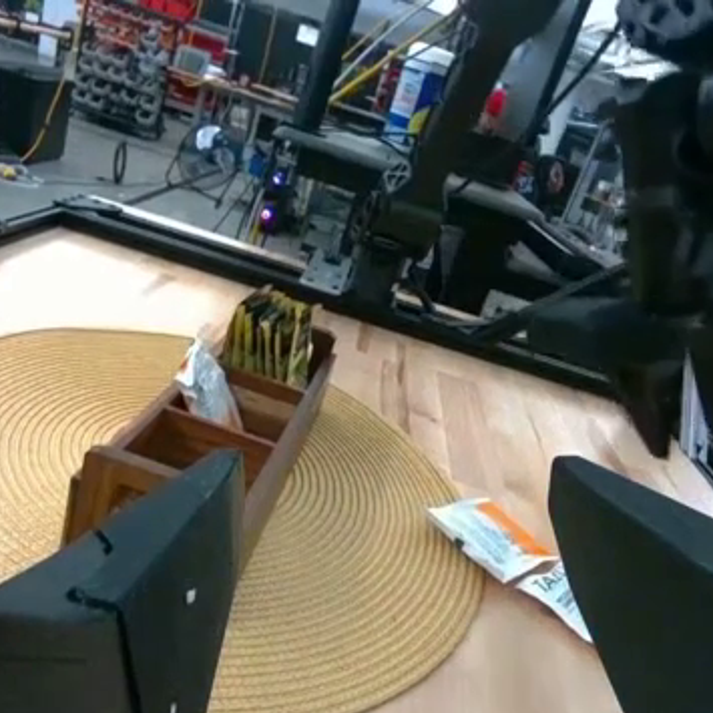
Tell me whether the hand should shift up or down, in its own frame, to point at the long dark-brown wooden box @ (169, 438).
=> down
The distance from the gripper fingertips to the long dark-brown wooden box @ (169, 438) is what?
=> 10.5 inches
